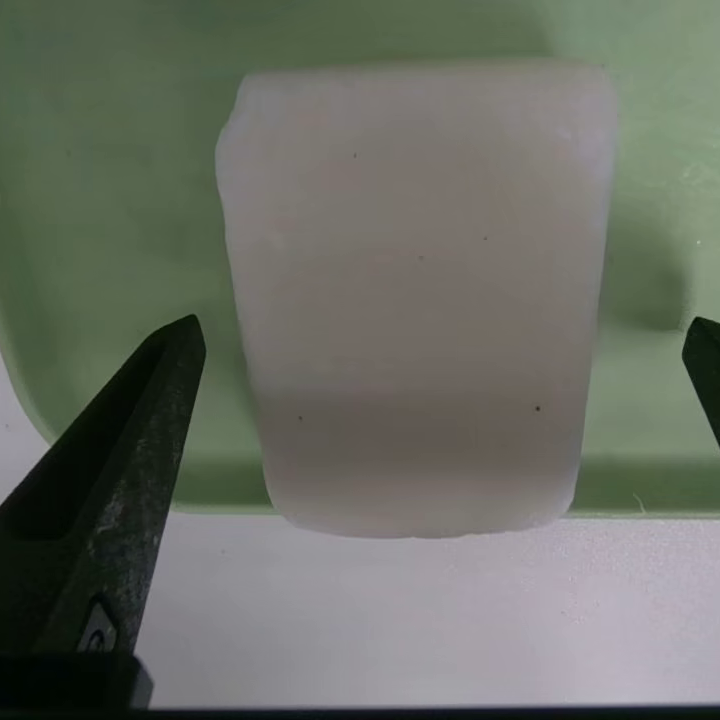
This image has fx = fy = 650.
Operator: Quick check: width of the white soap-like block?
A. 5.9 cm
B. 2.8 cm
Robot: A
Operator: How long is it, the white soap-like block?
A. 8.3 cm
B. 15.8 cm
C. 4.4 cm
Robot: A
